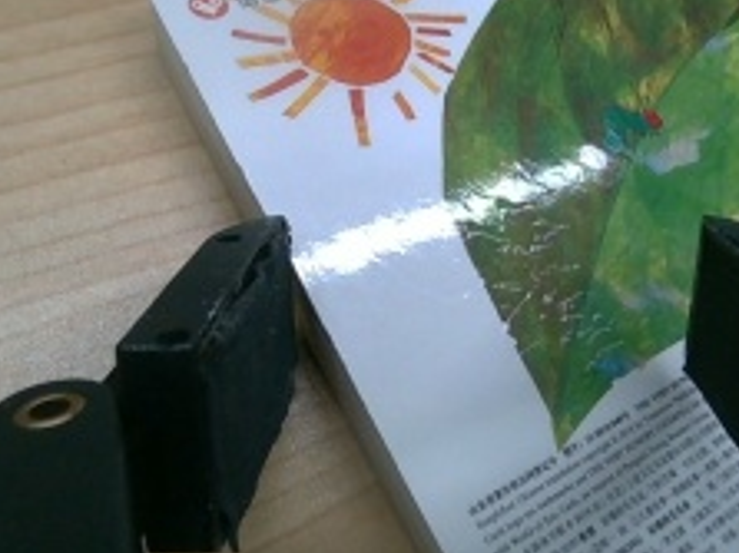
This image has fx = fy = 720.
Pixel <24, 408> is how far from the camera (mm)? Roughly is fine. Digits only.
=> 67
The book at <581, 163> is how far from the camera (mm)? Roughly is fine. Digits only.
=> 113
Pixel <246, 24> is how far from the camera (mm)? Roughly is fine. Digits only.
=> 117
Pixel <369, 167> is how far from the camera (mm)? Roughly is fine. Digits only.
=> 104
